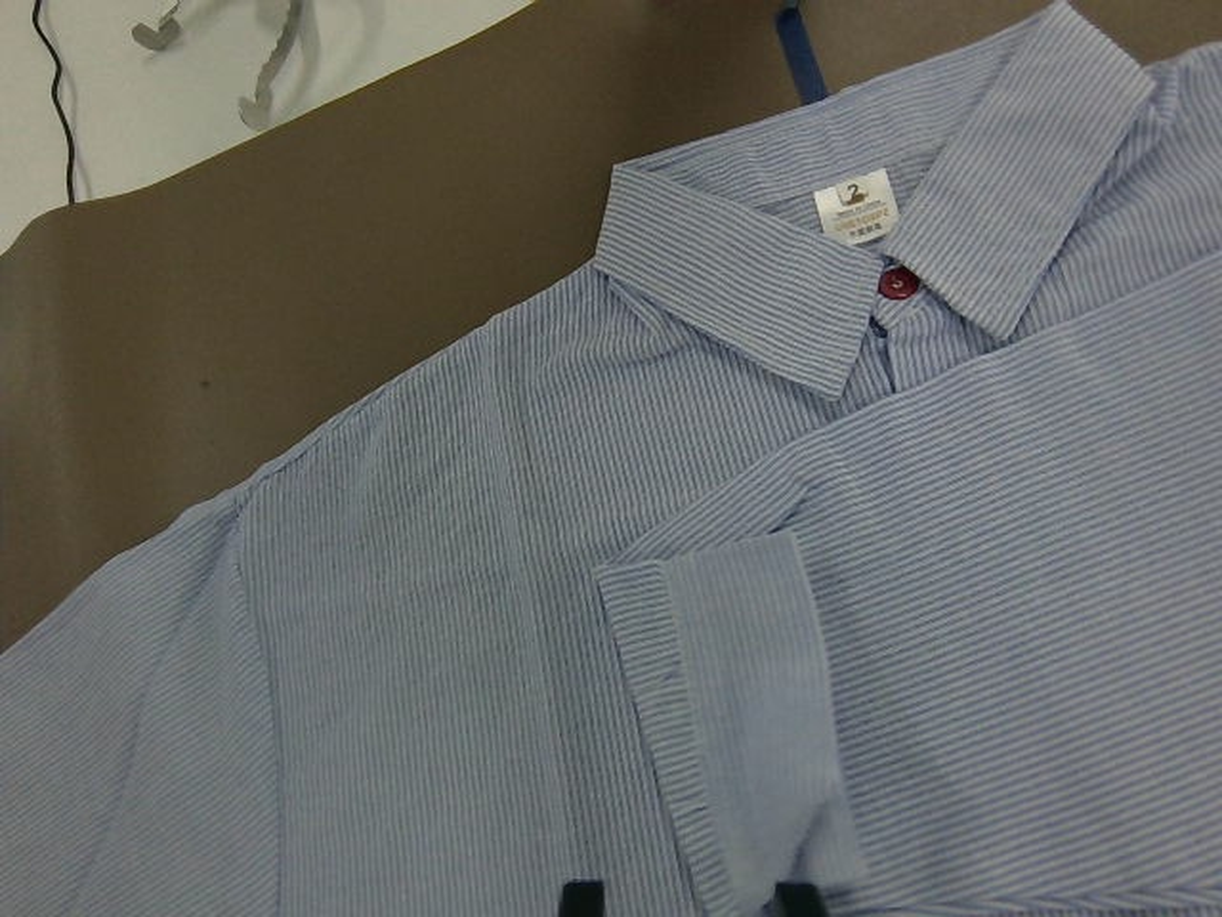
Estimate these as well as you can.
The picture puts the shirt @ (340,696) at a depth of 31.6 cm.
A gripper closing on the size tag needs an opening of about 2.6 cm.
